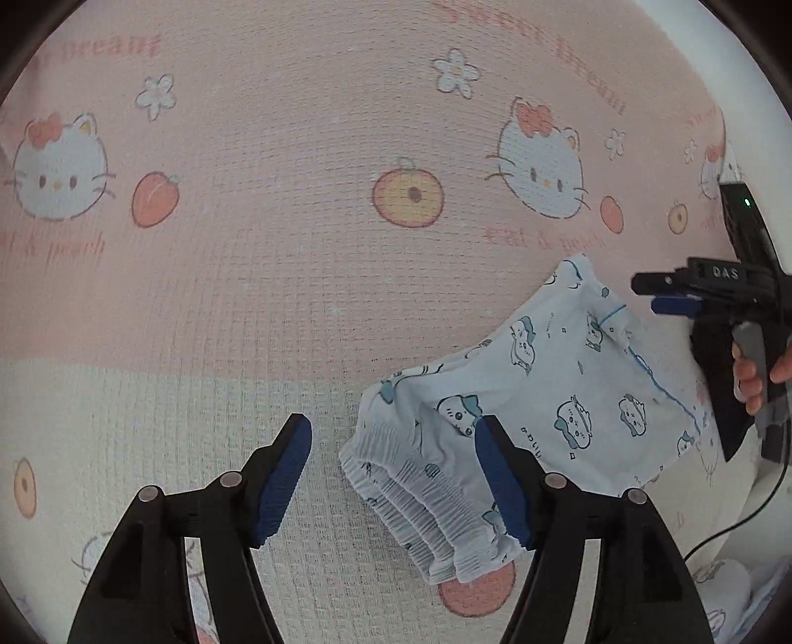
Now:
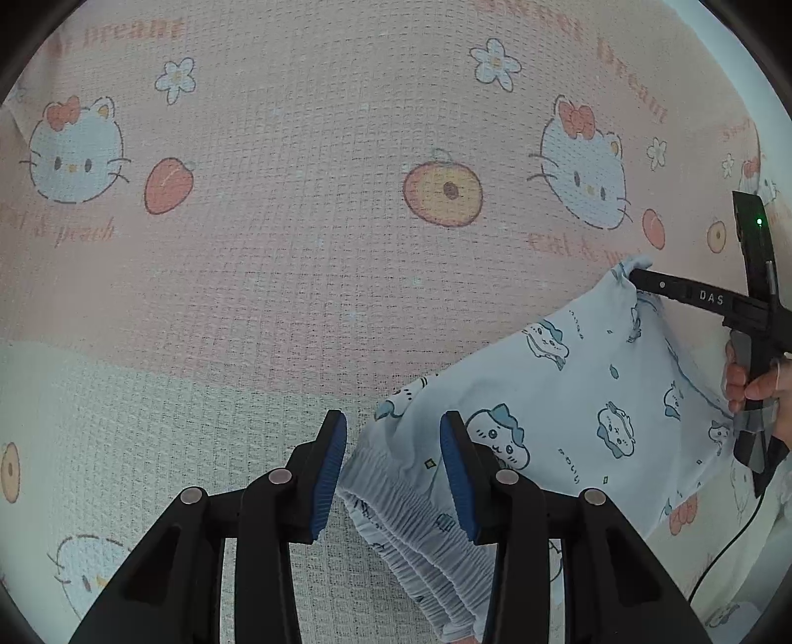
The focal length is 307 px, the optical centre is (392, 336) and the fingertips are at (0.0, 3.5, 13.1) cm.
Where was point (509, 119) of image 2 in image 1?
[468, 125]
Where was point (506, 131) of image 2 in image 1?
[464, 136]
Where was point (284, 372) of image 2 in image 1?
[281, 363]
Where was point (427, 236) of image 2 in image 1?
[395, 237]
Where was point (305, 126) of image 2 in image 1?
[281, 139]
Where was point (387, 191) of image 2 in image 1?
[358, 199]
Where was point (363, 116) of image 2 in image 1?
[334, 129]
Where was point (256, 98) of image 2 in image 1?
[233, 113]
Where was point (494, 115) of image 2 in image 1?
[454, 121]
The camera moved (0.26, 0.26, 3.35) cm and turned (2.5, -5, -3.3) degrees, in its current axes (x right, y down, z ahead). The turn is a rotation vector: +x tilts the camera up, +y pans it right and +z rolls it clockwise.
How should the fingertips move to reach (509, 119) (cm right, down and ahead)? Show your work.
In image 1: (468, 125)
Lens distortion: too large to triangulate
Depth by eye ≈ 21.0 cm
Right of the camera ≈ 10.5 cm
Down from the camera ≈ -19.6 cm
From the fingertips = (right, down, depth) - fingertips = (10.5, -19.6, 21.0) - (0.0, 3.5, 13.1) = (10.5, -23.1, 7.9) cm
Between the fingers? no
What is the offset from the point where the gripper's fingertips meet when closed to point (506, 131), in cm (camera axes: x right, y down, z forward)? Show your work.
In image 1: (464, 136)
Lens distortion: too large to triangulate
Depth by eye ≈ 21.4 cm
Right of the camera ≈ 10.1 cm
Down from the camera ≈ -18.3 cm
From the fingertips = (right, down, depth) - fingertips = (10.1, -18.3, 21.4) - (0.0, 3.5, 13.1) = (10.1, -21.8, 8.3) cm
Between the fingers? no
